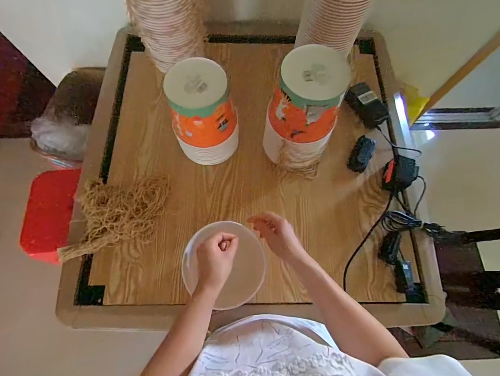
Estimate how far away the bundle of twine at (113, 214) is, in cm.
63.3
